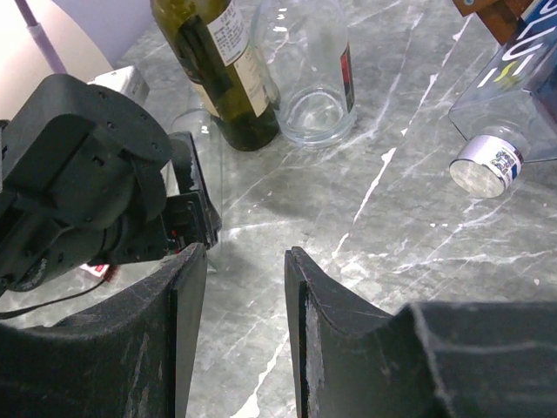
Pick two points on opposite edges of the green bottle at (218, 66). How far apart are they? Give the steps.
Real size: about 7.3 cm
Opposite edges: (192, 82), (255, 46)
Size in the image = sqrt((255 - 192)^2 + (82 - 46)^2) = 73 px
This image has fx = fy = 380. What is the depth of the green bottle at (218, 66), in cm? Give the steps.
Depth = focal length * real size / size in the image = 380 * 7.3 / 73 = 38.0 cm
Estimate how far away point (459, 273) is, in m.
0.335
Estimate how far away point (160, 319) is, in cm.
8.6
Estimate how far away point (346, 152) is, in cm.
43.0
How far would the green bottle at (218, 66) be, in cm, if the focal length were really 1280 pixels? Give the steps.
Depth = focal length * real size / size in the image = 1280 * 7.3 / 73 = 128.0 cm
